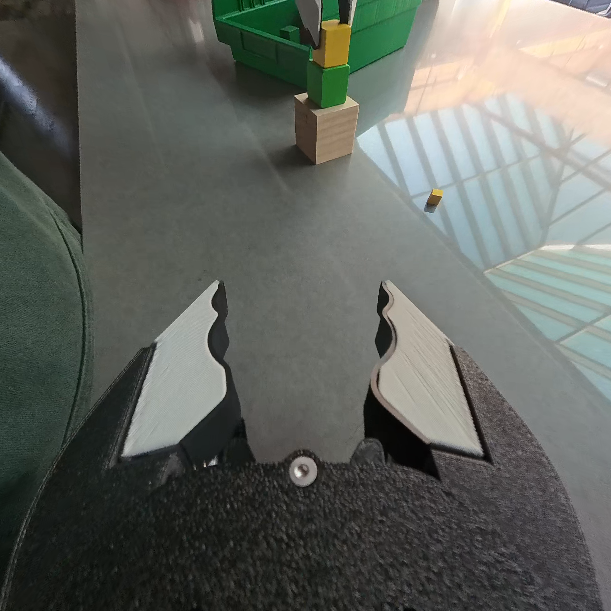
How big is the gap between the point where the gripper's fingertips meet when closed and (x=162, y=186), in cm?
23.0

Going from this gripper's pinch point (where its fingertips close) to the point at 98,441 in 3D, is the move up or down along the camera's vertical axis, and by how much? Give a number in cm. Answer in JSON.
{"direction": "down", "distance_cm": 4.6}

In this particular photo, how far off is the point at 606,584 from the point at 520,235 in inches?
9.50

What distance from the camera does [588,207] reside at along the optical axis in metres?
0.262

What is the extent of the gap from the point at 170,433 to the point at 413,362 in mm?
71

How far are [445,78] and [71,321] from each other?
1.939ft

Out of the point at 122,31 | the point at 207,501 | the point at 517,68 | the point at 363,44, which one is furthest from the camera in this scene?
the point at 122,31

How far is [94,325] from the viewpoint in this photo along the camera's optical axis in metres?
0.196

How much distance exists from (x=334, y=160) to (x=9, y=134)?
336.8 centimetres

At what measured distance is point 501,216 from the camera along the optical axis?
256 mm

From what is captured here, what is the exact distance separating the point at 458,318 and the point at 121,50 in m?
0.715

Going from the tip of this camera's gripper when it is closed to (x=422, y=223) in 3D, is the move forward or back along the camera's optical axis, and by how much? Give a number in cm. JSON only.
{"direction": "forward", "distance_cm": 9.9}

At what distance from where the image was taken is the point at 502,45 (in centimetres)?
48.8

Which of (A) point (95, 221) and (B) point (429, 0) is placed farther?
(B) point (429, 0)

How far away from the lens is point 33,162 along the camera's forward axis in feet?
6.406

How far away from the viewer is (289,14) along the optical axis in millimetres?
472

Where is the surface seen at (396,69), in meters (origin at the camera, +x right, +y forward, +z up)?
(0.154, 0.432, 0.398)

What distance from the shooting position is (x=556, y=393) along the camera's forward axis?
0.171m

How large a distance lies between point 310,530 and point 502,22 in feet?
3.054

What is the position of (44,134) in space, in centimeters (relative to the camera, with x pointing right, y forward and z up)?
(-218.1, 214.4, 143.1)

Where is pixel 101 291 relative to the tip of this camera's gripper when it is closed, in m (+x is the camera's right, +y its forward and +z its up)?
(-0.168, 0.059, -0.002)

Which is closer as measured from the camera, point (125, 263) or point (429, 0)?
point (125, 263)

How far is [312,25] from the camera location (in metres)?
0.217

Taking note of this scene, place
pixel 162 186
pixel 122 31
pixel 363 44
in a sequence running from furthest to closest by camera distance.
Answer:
pixel 122 31
pixel 363 44
pixel 162 186

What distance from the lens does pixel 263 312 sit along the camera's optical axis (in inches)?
7.94

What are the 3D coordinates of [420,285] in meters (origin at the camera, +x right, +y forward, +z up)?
(0.096, 0.214, 0.016)
